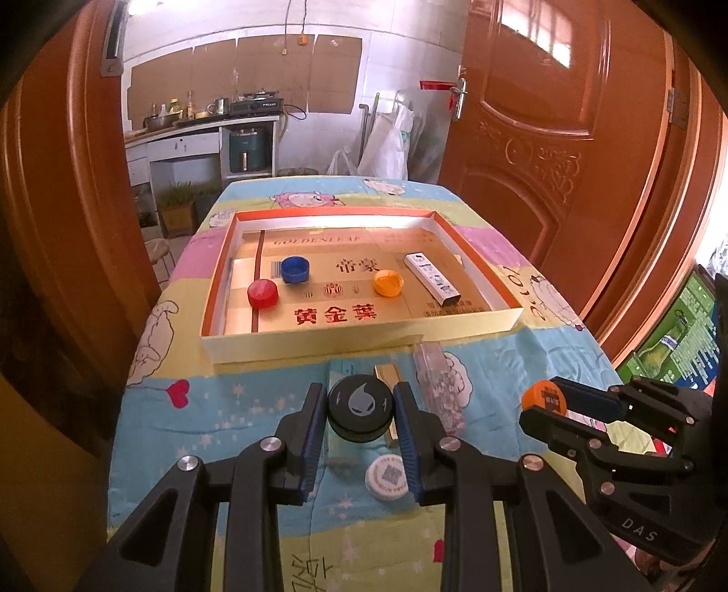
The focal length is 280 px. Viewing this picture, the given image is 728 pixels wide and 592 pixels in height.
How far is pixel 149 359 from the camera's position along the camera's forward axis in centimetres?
19.0

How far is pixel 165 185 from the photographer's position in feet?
4.559

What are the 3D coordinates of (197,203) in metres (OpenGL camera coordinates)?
(-1.073, 0.750, -1.483)

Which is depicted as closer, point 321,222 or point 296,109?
point 321,222

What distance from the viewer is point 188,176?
4.923ft

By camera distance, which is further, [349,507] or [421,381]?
[421,381]

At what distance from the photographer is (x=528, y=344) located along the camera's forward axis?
25.9 centimetres

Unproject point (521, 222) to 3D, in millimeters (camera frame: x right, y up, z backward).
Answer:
(467, 282, -688)

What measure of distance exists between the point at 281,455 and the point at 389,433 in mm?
121

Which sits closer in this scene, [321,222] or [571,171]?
[321,222]

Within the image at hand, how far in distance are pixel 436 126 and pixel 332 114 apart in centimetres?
78.8

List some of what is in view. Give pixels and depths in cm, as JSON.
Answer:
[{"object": "carved wooden door", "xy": [546, 150], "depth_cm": 52.5}, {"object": "cartoon-print tablecloth", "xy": [255, 378], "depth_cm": 20.2}, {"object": "round black cap", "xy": [360, 407], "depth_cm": 11.3}, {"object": "cluttered kitchen counter", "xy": [199, 125], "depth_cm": 108.0}]

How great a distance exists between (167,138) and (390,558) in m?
1.907

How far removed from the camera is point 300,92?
4.819 ft

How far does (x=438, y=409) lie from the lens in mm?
184

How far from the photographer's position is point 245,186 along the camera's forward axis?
51.8cm

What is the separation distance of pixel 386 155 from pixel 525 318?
132.8cm

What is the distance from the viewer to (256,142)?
1.366 meters
